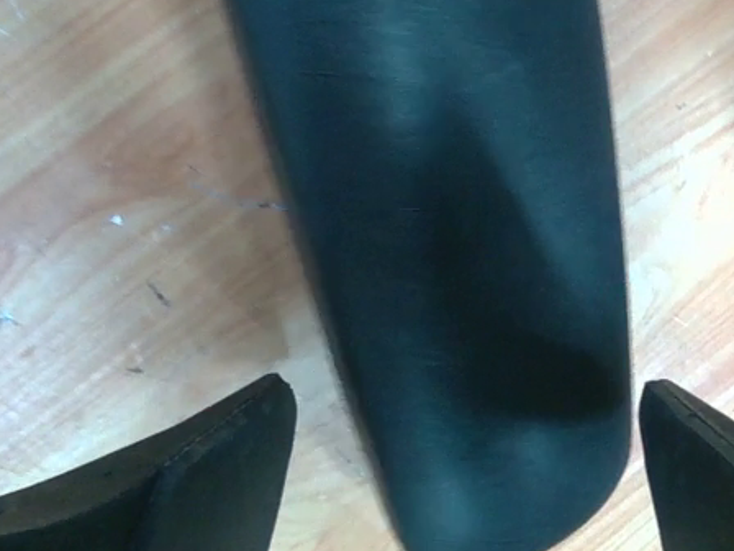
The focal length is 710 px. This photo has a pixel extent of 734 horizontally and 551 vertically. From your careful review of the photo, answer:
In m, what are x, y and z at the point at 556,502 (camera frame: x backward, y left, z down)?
(-0.154, -0.043, 0.051)

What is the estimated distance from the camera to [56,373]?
0.16 m

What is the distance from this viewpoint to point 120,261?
0.494 ft

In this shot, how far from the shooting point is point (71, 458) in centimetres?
16.5

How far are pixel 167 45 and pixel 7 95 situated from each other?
1.15 inches

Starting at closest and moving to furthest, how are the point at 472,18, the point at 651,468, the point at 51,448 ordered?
the point at 472,18 → the point at 651,468 → the point at 51,448

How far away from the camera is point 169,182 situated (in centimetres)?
14.6

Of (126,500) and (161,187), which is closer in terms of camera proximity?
(126,500)

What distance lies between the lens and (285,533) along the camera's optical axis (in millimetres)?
182

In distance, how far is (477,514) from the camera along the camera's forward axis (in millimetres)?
151

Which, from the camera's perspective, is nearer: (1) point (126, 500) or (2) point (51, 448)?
(1) point (126, 500)

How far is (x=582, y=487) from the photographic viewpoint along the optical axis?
0.511 ft

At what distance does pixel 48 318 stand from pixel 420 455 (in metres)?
0.08

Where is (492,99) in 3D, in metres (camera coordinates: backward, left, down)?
(-0.120, -0.022, -0.030)

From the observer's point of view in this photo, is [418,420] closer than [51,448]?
Yes

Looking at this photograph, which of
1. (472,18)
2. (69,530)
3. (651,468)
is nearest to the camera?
(69,530)

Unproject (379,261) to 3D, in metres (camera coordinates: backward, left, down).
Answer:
(-0.130, -0.003, -0.002)

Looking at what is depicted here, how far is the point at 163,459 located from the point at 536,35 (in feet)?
0.29

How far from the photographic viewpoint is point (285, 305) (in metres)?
0.16

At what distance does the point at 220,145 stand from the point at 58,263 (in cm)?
3.9

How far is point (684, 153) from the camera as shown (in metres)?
0.16

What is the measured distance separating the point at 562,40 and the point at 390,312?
0.191 ft
